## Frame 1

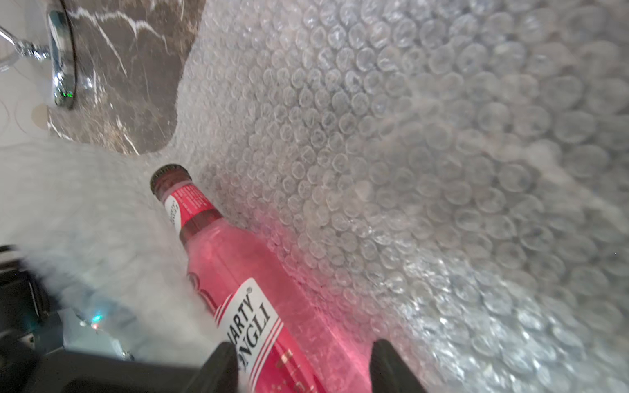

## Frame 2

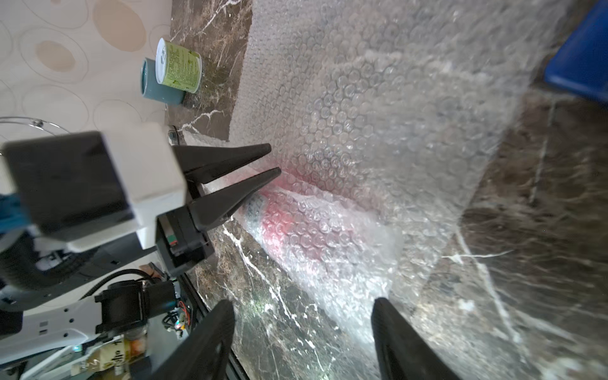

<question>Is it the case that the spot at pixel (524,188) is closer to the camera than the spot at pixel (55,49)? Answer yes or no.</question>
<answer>yes</answer>
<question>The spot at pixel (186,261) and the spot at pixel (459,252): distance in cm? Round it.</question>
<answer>18 centimeters</answer>
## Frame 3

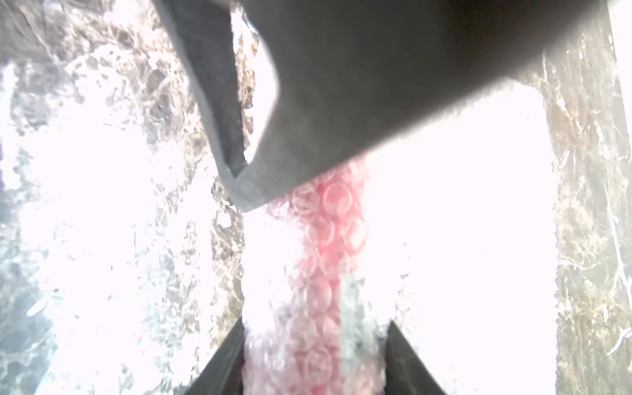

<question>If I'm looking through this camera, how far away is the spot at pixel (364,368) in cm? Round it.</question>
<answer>6 centimeters</answer>
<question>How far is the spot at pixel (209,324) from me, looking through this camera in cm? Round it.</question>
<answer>11 centimeters</answer>
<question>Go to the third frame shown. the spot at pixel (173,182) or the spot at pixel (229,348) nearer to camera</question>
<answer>the spot at pixel (229,348)</answer>
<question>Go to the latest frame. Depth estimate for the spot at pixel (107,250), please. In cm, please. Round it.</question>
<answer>9 centimeters</answer>
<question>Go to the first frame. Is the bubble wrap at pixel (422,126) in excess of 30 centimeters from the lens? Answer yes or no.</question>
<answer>no</answer>
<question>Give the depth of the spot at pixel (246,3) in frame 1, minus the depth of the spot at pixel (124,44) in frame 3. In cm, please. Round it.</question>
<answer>6 centimeters</answer>
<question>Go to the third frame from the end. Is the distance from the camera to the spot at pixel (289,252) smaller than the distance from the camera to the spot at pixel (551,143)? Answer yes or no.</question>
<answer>no</answer>
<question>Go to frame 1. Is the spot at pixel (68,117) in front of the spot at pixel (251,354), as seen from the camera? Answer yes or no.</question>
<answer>no</answer>
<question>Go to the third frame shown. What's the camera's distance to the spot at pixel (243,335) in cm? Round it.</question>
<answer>8 centimeters</answer>
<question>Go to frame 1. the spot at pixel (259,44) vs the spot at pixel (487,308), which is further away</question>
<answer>the spot at pixel (259,44)</answer>
